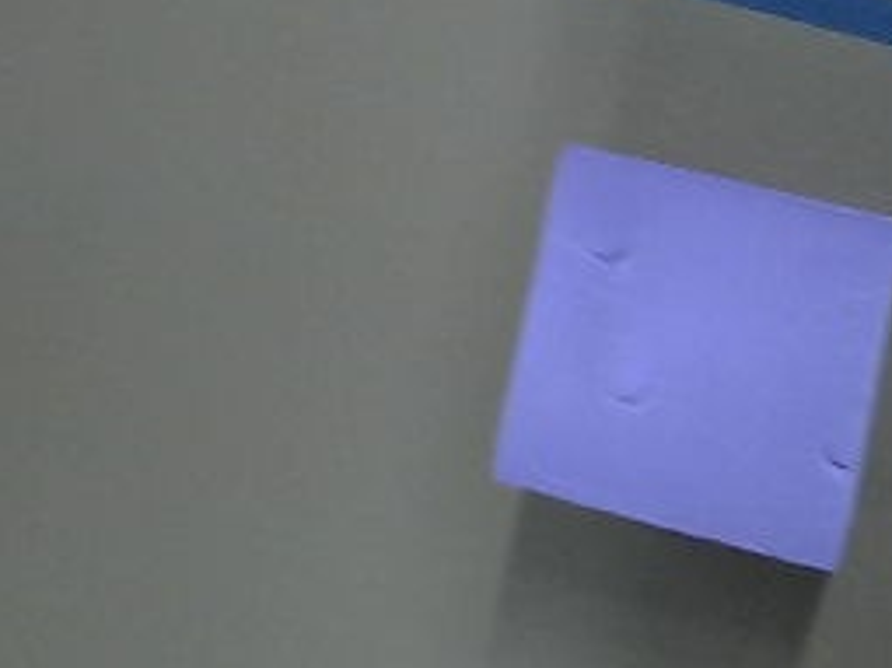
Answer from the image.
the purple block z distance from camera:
28 cm
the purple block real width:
6 cm
